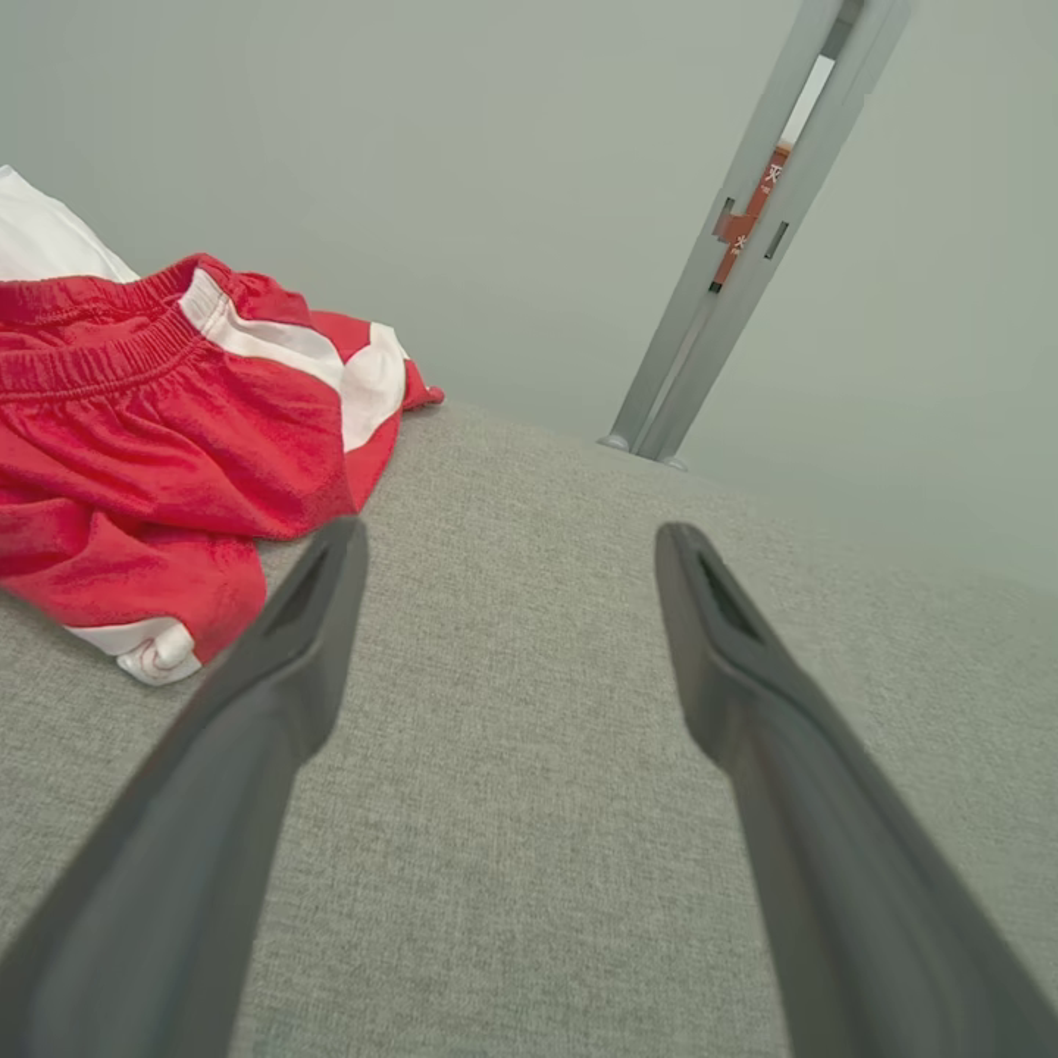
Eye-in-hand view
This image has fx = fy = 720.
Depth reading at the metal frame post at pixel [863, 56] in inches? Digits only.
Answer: 23.1
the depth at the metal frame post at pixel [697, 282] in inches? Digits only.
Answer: 27.6
